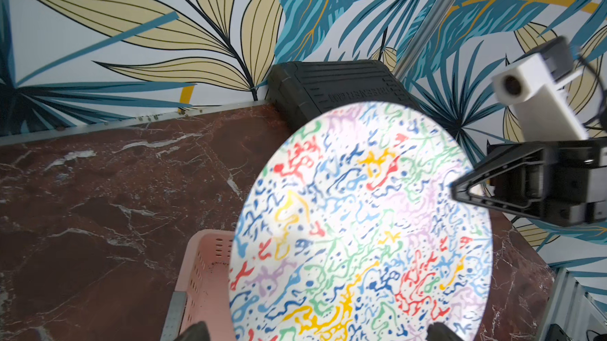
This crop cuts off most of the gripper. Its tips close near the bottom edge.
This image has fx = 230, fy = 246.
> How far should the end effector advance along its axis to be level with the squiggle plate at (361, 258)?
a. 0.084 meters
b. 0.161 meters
a.
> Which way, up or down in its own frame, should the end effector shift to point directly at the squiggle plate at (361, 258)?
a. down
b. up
a.
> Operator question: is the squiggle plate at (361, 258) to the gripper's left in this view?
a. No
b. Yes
a.
